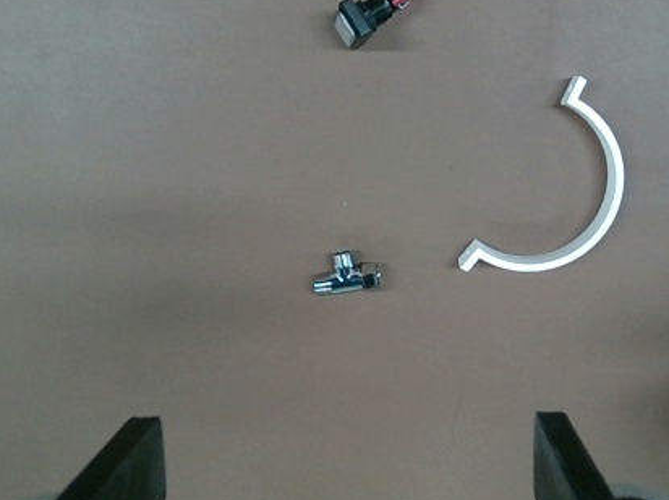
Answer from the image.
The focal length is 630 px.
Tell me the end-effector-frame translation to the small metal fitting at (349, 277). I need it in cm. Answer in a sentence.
It's 2.9 centimeters to the left, 4.9 centimeters down and 39.5 centimeters forward in the gripper's frame.
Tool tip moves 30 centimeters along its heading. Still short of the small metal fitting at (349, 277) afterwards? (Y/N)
Y.
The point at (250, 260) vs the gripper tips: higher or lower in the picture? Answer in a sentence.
In the picture, the point at (250, 260) appears higher than the gripper tips.
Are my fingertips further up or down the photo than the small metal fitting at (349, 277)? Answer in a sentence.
The fingertips are further down in the photo.
